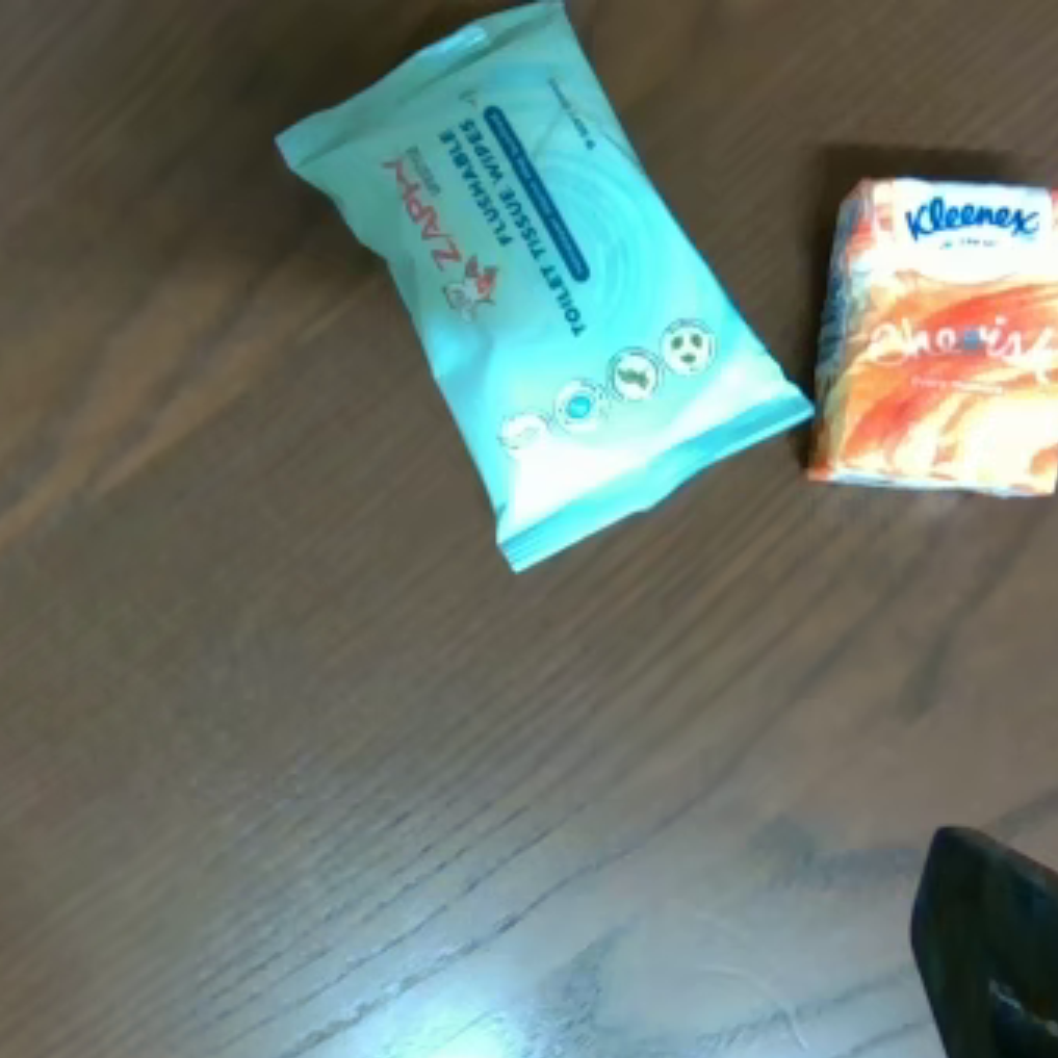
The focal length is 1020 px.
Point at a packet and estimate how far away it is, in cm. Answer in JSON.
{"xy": [962, 254], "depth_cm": 23.9}
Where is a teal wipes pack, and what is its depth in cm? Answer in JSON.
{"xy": [607, 376], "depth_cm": 25.1}
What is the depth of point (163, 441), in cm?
28.8
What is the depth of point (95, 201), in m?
0.292
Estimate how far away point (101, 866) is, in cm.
28.7
